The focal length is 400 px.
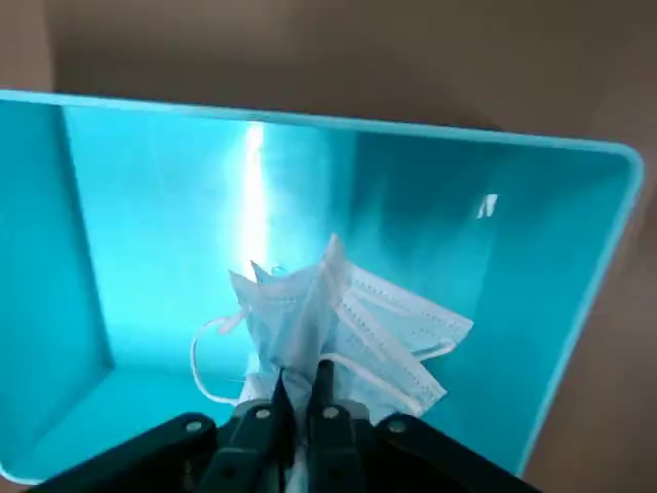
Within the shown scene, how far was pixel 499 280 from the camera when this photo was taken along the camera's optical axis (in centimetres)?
27.3

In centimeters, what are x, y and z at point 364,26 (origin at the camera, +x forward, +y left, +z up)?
(22.7, -2.0, 13.0)

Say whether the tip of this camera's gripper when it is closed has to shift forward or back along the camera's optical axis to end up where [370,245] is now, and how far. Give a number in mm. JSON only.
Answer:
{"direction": "forward", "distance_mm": 126}

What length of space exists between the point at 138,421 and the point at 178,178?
0.608 ft

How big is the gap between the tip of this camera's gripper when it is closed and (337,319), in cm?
2.7

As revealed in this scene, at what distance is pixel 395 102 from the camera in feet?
0.796

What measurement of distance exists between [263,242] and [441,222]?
0.412 feet

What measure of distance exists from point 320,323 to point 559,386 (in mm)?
274

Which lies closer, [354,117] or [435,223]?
[354,117]

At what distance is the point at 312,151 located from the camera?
10.15 inches

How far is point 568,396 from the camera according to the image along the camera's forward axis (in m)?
0.329

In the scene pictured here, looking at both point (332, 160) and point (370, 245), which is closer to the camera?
point (332, 160)

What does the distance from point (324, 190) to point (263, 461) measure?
200 mm

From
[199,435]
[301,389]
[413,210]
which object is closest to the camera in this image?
[199,435]

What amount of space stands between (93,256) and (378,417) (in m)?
0.251

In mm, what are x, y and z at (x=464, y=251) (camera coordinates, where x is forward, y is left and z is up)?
(280, -94, 1)

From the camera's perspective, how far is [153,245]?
0.291 metres

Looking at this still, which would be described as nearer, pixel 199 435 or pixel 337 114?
pixel 199 435

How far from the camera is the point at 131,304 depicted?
0.313 meters

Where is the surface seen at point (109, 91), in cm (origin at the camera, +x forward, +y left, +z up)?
(24.9, 13.9, 10.1)

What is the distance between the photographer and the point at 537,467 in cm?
36.5

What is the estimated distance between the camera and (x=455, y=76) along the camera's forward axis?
0.772ft

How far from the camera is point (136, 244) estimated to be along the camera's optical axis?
11.47 inches

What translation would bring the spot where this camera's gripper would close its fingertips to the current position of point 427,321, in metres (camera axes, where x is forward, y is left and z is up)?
(0.017, -0.051, 0.020)

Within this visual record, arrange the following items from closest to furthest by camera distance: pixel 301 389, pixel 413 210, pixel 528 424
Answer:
pixel 301 389, pixel 528 424, pixel 413 210

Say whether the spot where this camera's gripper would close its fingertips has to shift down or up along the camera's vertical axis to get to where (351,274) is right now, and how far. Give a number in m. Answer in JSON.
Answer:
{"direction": "up", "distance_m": 0.041}

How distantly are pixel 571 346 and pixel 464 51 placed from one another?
0.173 meters
